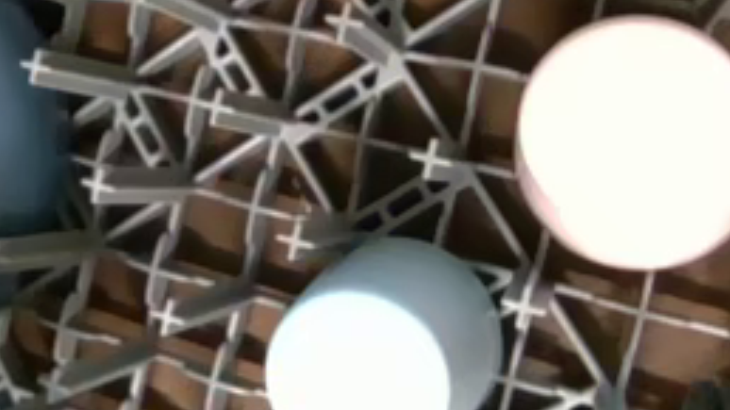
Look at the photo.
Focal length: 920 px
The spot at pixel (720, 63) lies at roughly 24.8 cm from the camera.
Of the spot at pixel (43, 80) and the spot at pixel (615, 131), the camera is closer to the spot at pixel (615, 131).
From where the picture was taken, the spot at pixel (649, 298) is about 36.3 cm away.
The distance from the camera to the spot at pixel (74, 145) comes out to 40.9 cm.
